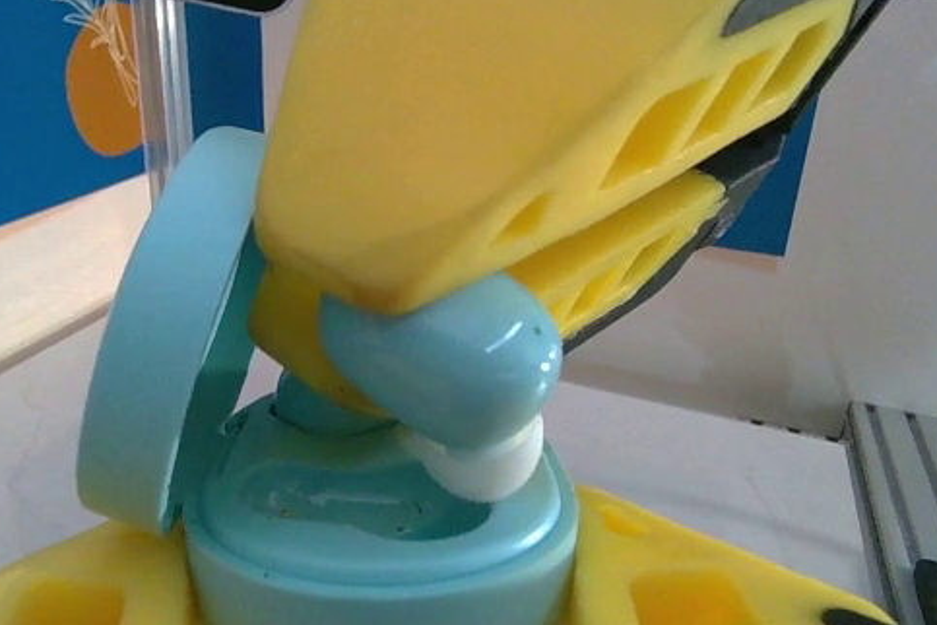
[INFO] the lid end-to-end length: 3.8 cm
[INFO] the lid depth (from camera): 6.4 cm
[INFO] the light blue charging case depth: 6.5 cm
